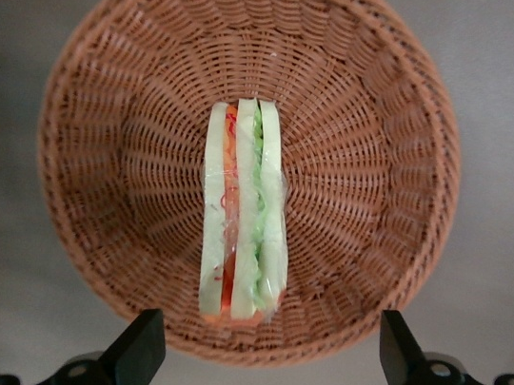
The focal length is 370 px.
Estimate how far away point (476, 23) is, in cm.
27.2
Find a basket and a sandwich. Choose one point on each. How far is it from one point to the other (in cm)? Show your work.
Basket: at (376, 108), depth ≈ 28.0 cm
Sandwich: at (244, 224), depth ≈ 21.8 cm
Offset across the image ≈ 12.3 cm
Depth offset = 28.0 - 21.8 = 6.2 cm
Distance = sqrt(offset across the image^2 + depth offset^2) = sqrt(12.3^2 + 6.2^2) = 13.8 cm
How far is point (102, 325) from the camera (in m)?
0.35
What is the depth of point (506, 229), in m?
0.31
